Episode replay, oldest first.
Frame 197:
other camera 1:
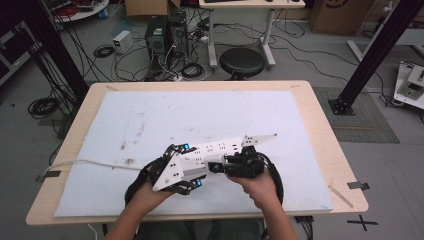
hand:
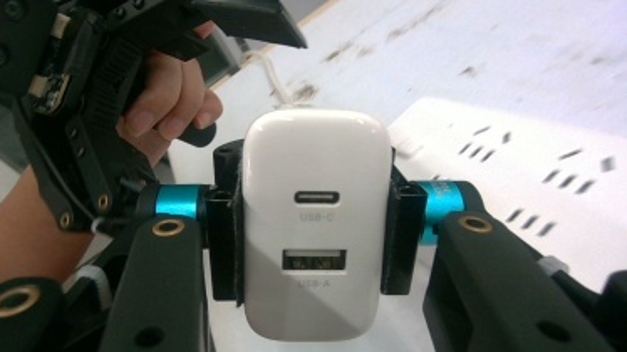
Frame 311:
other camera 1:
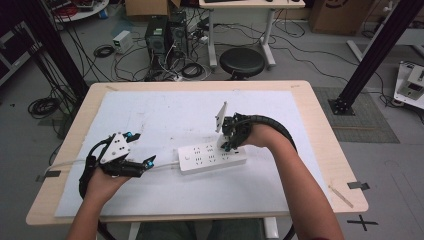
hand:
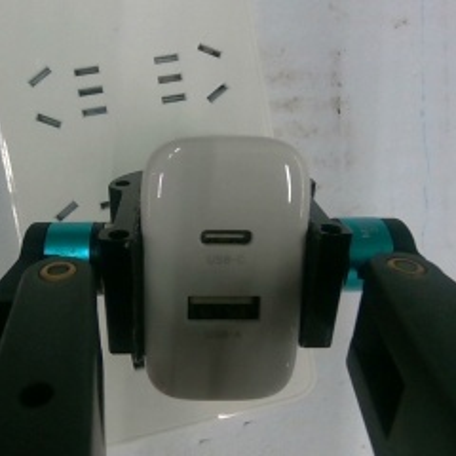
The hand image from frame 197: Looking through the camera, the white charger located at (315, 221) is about 8.8 cm away.
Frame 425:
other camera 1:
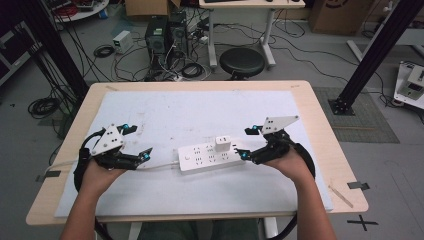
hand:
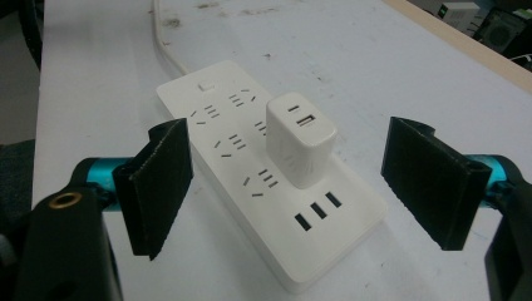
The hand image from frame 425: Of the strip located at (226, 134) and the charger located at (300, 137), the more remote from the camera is the strip.
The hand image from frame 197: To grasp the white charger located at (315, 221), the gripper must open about 3.4 cm.
